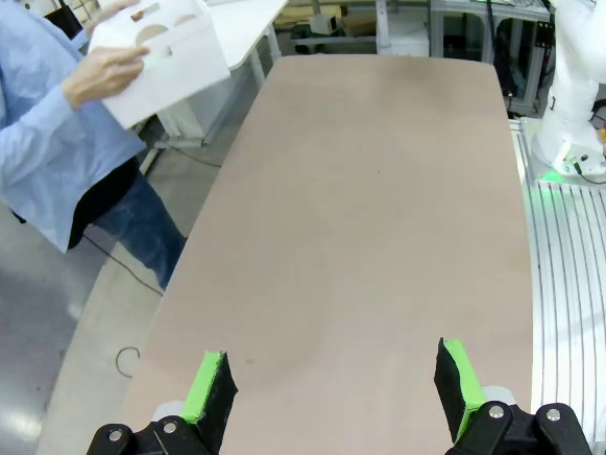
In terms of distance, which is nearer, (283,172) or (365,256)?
(365,256)

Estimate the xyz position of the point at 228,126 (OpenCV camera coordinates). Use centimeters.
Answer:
(-48.8, -67.1, 242.1)

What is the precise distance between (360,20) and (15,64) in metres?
2.617

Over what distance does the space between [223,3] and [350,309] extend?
1.580 meters

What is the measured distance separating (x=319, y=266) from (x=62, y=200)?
533 millimetres

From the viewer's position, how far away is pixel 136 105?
54.5 centimetres

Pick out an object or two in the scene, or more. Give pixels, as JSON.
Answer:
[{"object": "basket", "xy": [164, 58]}]

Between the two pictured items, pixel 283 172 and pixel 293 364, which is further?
pixel 283 172

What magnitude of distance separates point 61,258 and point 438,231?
2.271 metres

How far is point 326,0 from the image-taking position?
8.789 feet

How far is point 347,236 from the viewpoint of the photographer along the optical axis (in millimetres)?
631

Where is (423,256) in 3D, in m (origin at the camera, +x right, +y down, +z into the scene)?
(0.193, 0.045, 0.582)

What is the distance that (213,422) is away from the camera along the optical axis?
0.331ft

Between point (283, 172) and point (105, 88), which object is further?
point (283, 172)

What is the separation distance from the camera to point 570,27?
1.817ft

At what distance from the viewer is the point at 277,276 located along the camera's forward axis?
0.609 meters

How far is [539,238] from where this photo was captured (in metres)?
0.711

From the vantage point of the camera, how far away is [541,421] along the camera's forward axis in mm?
75
